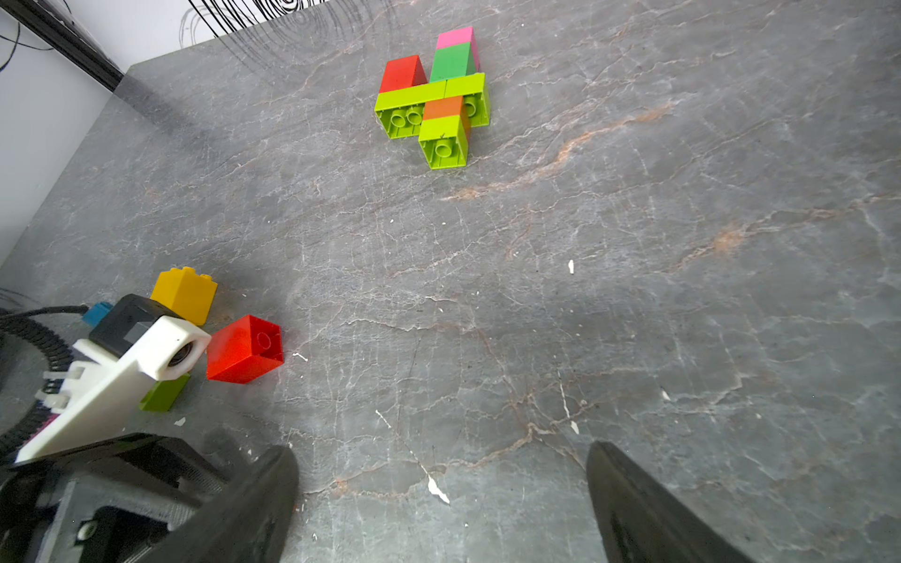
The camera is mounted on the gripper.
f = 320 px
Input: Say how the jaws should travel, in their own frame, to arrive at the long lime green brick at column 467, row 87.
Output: right by 1.8 centimetres / up by 10.4 centimetres / forward by 22.4 centimetres
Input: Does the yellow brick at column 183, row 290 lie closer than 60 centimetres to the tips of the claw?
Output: yes
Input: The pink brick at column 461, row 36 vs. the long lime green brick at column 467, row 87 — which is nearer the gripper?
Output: long lime green brick
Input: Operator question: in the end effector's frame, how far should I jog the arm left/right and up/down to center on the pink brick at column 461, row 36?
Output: right by 1.5 centimetres / up by 14.3 centimetres
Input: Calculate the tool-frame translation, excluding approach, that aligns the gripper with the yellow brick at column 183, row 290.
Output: left by 22.5 centimetres / down by 4.1 centimetres
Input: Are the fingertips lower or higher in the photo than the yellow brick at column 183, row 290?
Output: lower
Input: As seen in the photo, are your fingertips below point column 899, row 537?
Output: no
